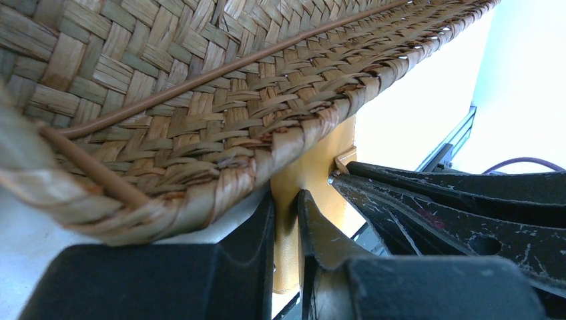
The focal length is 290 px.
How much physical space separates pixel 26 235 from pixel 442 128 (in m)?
0.471

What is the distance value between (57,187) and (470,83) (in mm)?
621

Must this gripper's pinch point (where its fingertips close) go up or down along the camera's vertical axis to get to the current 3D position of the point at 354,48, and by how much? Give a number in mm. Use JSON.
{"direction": "up", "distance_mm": 67}

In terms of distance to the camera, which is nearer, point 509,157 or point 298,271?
point 298,271

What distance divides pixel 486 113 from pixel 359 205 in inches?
24.09

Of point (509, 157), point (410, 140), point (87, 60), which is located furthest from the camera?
point (509, 157)

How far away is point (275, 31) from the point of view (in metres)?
0.121

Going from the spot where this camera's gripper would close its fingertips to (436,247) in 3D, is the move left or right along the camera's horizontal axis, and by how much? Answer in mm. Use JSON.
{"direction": "right", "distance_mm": 63}

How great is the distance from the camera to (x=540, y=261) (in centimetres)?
8.4

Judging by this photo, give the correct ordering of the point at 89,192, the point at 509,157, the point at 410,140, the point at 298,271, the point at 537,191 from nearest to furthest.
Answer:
the point at 89,192 < the point at 537,191 < the point at 298,271 < the point at 410,140 < the point at 509,157

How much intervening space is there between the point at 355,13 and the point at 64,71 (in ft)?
0.482

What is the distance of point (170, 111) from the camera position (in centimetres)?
8.7

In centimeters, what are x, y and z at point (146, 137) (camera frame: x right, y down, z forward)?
(-3.8, -0.6, 7.6)

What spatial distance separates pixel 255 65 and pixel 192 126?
1.78 inches

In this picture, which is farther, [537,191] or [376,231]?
[376,231]

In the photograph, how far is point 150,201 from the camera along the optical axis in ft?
0.115

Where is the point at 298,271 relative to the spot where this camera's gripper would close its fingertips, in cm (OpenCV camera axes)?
(0.6, 4.0, 0.4)

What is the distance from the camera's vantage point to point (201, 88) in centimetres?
9.7

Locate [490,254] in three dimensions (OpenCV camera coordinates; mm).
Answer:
(68, 32, 96)

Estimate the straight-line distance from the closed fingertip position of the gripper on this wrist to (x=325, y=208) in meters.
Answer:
0.030

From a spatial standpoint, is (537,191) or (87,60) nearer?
(87,60)

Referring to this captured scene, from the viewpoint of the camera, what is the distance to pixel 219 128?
0.248ft

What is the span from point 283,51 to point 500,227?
106mm

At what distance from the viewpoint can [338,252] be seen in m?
0.074

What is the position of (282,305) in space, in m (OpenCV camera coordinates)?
(-0.004, 0.099, 0.196)

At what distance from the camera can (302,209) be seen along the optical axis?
119 millimetres

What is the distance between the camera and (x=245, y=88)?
0.100 metres
